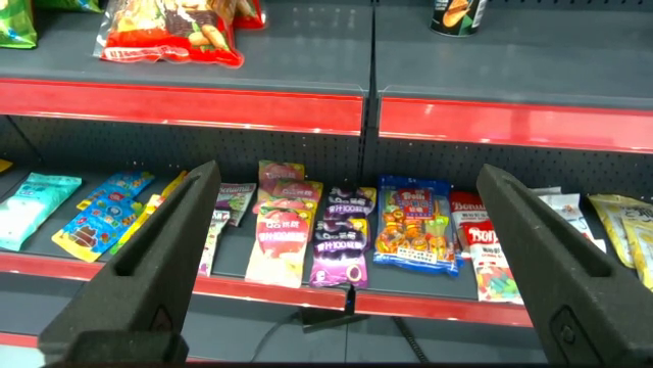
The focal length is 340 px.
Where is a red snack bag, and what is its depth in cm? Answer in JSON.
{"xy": [178, 31], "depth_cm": 39.2}
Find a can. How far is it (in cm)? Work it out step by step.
Location: (463, 20)
Endpoints: (432, 18), (481, 18)
Apparent size = 481 - 432 = 49 px
Physical size ~ 6.2 cm
Depth = focal length * physical size / apparent size = 340 * 6.2 / 49 = 43.0 cm
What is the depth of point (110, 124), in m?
0.806
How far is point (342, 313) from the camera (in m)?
0.943
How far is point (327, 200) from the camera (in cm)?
76.9
